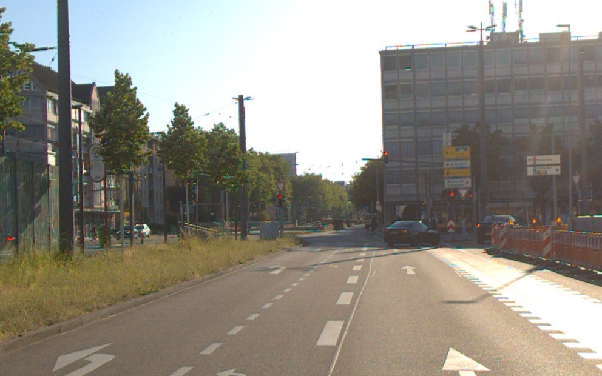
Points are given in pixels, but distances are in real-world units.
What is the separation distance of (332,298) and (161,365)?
926 cm

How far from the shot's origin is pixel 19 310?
14291 mm

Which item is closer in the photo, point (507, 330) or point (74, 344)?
point (74, 344)

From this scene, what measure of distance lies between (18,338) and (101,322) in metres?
3.04

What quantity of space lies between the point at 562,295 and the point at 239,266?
1297 cm

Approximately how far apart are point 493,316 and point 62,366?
7727 mm

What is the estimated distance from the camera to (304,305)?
58.1 ft

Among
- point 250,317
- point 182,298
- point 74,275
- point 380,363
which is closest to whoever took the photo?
point 380,363

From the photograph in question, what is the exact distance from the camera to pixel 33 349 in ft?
39.0

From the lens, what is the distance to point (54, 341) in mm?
12641

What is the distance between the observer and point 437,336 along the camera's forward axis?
516 inches

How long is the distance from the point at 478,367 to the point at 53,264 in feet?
48.6

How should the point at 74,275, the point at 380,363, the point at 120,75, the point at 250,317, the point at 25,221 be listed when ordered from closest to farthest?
the point at 380,363
the point at 250,317
the point at 74,275
the point at 25,221
the point at 120,75

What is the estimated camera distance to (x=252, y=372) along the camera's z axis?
10.1m

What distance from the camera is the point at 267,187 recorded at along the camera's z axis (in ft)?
225

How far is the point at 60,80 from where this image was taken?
2487cm

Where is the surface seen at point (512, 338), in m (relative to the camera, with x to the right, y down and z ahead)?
(2.81, 1.90, 12.95)

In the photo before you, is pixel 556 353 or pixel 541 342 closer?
pixel 556 353

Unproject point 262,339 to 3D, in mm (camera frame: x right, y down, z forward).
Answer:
(-506, 1895, 12783)

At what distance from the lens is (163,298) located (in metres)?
19.6

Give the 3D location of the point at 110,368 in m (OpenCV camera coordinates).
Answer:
(-2.02, 1.82, 10.33)

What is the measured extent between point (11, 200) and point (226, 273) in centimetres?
671

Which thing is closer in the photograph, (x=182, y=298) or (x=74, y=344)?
(x=74, y=344)
